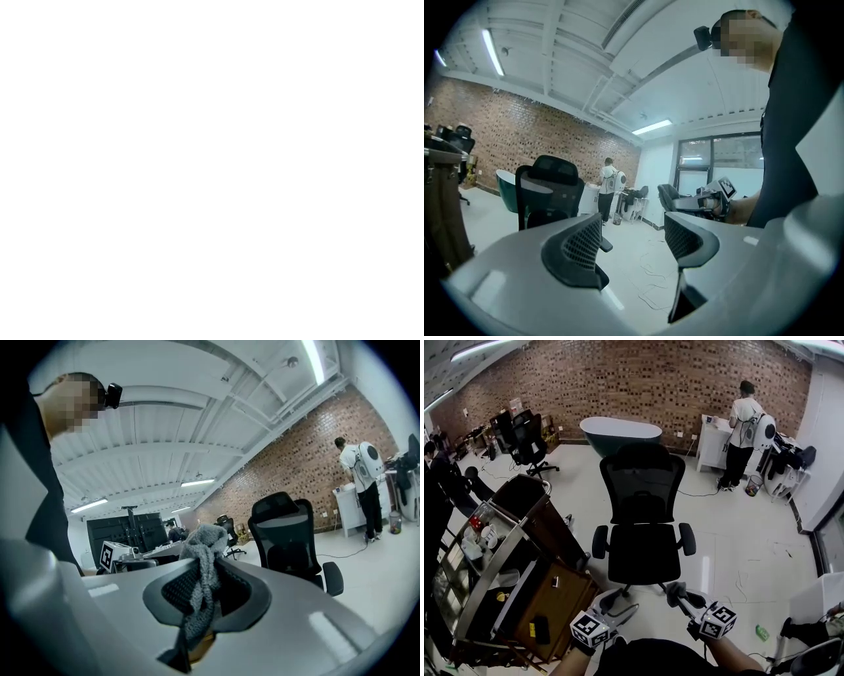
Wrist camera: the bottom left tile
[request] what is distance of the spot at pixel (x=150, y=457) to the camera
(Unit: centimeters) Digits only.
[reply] 186.4
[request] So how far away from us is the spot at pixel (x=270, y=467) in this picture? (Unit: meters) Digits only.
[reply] 2.305
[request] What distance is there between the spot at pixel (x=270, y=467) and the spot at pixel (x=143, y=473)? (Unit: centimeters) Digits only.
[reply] 333.5
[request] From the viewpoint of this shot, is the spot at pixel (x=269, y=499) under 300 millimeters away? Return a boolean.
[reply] false
